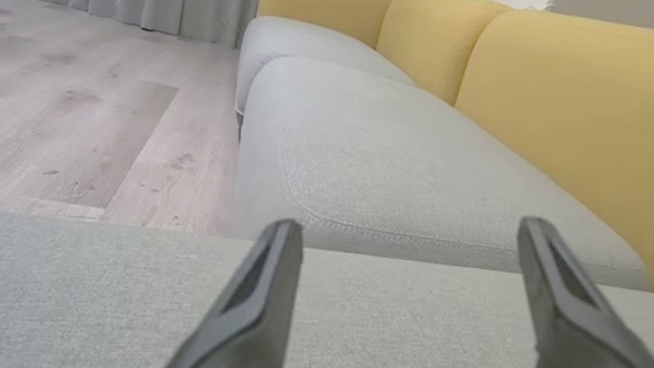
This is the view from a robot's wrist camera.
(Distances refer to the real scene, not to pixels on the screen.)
Operator: Can you measure pixel (x=280, y=168) to pixel (x=634, y=226)?
Robot: 57.3 cm.
Operator: Can you measure pixel (x=400, y=231) to pixel (x=364, y=104)?
Robot: 49.1 cm.
Operator: Can you measure pixel (x=152, y=171) to pixel (x=347, y=91)?
Robot: 57.8 cm.
